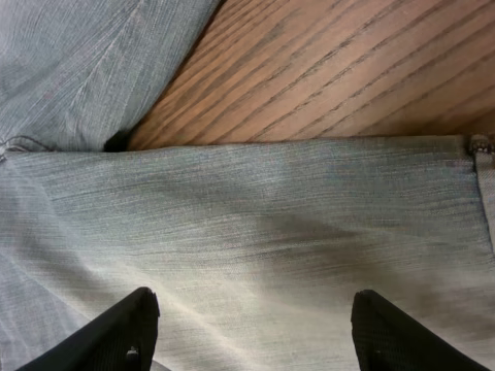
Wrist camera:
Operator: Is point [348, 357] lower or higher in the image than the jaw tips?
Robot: lower
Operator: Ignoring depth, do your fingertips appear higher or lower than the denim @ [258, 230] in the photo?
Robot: lower
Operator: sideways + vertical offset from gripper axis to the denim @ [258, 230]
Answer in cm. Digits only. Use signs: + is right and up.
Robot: [0.2, -3.2]
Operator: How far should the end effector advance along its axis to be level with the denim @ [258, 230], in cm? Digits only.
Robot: 9.1
